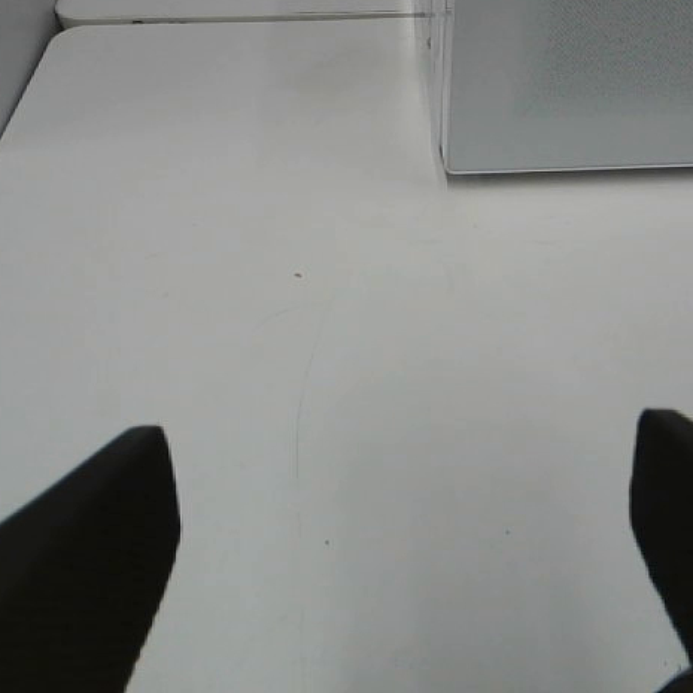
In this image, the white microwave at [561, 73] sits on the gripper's right.
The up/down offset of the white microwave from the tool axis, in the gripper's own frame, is 4.2 cm up.
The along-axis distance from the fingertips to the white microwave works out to 38.5 cm.
